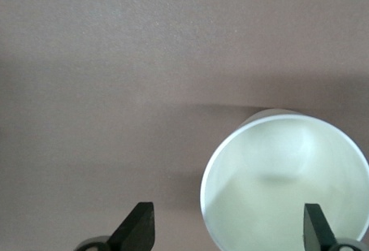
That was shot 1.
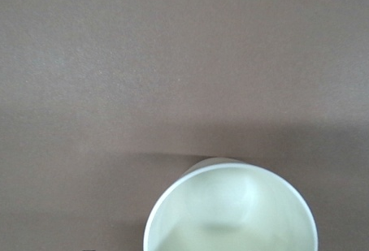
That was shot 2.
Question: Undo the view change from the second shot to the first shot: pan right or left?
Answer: right

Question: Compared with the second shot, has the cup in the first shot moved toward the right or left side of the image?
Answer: right

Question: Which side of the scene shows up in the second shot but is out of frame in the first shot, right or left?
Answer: right

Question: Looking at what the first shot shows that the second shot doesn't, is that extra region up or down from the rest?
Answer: down

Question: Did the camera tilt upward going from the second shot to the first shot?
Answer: no

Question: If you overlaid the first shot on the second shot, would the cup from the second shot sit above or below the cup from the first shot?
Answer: below

